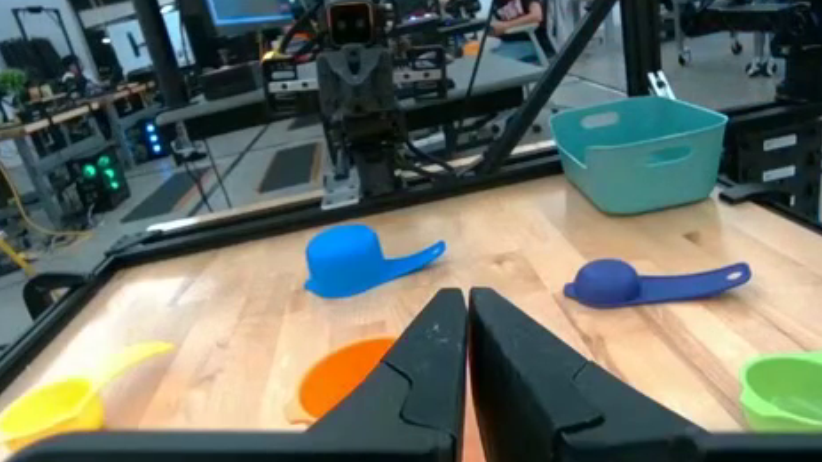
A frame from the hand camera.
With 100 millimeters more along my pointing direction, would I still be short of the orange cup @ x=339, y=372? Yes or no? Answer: yes
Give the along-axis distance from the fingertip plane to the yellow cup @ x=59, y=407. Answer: 253 millimeters
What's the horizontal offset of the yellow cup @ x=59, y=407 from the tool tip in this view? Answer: left by 273 millimeters
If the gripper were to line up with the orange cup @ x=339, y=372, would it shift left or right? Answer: left
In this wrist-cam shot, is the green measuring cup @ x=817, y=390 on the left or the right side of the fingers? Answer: right
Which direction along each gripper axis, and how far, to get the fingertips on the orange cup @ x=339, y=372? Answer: left by 56 millimeters, down by 153 millimeters and forward by 207 millimeters
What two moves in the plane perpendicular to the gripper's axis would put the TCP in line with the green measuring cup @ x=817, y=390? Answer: right by 197 millimeters and down by 125 millimeters
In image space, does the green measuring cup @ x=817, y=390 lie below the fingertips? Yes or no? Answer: yes
